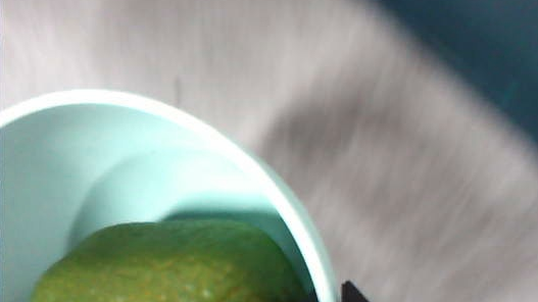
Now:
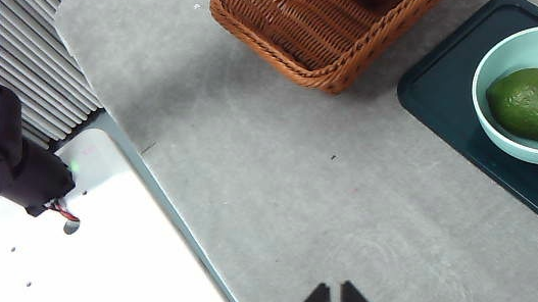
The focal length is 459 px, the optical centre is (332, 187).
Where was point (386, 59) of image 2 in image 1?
out of view
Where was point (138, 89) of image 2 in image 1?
out of view
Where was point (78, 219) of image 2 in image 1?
out of view
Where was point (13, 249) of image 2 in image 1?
out of view
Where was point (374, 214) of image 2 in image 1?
hidden
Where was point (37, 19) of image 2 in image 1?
out of view
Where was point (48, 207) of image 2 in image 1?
out of view
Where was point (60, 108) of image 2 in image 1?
out of view
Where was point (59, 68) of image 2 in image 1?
out of view
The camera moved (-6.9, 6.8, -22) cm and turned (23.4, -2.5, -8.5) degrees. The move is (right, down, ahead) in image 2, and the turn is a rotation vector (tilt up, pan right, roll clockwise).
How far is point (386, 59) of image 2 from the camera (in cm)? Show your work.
In image 1: out of view, so can't triangulate
Estimated depth ≈ 48.2 cm
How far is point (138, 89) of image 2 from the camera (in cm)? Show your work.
In image 1: out of view, so can't triangulate
Estimated depth ≈ 55.4 cm
